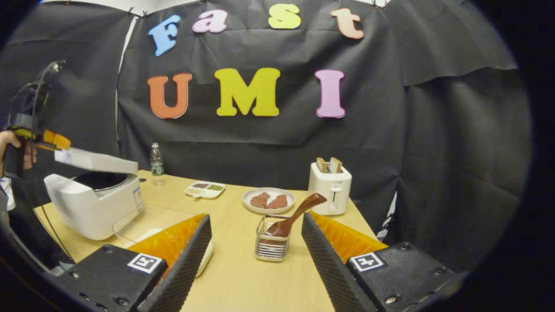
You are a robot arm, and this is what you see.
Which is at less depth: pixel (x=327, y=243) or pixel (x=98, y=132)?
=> pixel (x=327, y=243)
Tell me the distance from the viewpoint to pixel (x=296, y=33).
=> 0.844m
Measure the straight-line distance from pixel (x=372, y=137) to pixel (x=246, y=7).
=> 1.190m
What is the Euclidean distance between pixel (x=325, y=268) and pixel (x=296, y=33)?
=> 1.152m
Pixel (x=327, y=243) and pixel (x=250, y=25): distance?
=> 1.202m
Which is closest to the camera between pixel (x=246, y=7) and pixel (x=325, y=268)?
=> pixel (x=325, y=268)
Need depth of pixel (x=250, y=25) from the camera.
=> 0.839m
